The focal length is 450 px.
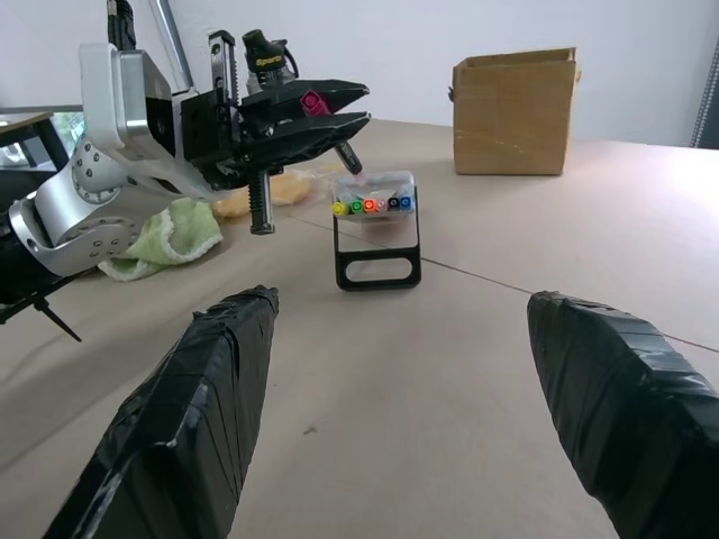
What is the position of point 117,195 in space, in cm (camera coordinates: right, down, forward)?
(-15.4, -4.8, 28.8)

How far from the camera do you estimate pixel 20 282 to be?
0.297 m

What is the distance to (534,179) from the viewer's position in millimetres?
534

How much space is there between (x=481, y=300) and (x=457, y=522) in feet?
0.593

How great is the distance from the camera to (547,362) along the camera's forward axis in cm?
9.1

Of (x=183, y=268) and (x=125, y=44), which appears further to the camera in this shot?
(x=183, y=268)

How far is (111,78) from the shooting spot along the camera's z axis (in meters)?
0.208

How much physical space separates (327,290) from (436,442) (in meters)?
0.182

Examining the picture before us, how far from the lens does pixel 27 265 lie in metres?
0.292

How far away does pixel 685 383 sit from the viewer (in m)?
0.061

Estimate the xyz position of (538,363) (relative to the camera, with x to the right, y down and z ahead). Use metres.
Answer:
(0.041, 0.021, 0.097)

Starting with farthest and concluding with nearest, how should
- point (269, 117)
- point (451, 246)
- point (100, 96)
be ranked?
point (451, 246) > point (269, 117) > point (100, 96)

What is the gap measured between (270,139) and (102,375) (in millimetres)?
234

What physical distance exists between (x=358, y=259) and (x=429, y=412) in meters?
0.154

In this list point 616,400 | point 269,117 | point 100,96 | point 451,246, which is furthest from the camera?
point 451,246

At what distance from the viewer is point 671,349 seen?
0.069 m

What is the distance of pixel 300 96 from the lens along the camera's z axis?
10.80 inches

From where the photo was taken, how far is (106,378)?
34.4cm

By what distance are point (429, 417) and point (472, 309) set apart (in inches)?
4.30

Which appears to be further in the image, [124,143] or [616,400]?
[124,143]

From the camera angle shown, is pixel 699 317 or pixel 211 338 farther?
pixel 699 317

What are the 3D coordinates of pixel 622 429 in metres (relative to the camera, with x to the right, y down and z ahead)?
(0.040, 0.024, 0.065)

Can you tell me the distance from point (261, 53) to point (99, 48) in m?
0.120
